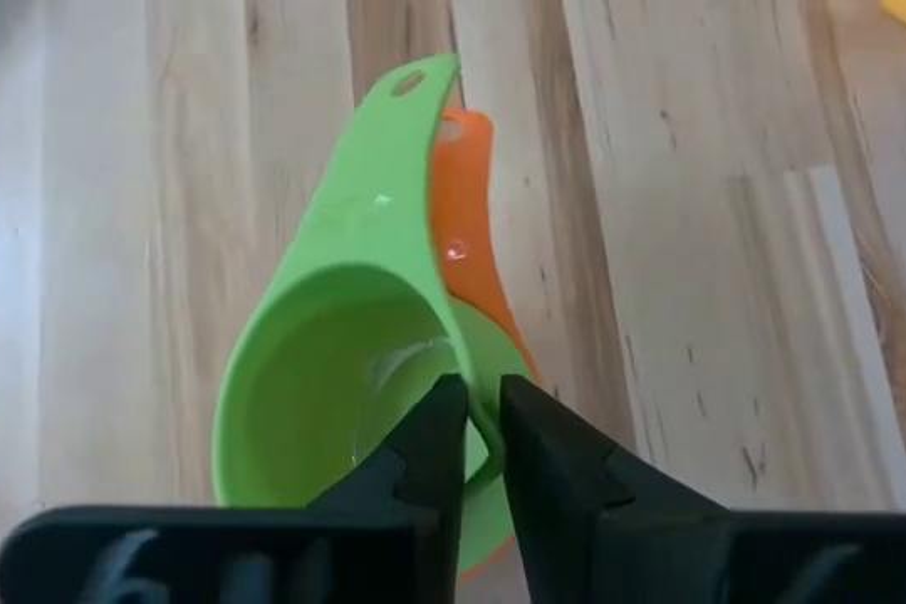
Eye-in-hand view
Prompt: How far should the hand move laterally to line up with the green measuring cup (cm)? No need to be exact.
Response: 3 cm to the left

Prompt: depth from camera for the green measuring cup
I need it in cm. No need to be exact.
Response: 14 cm

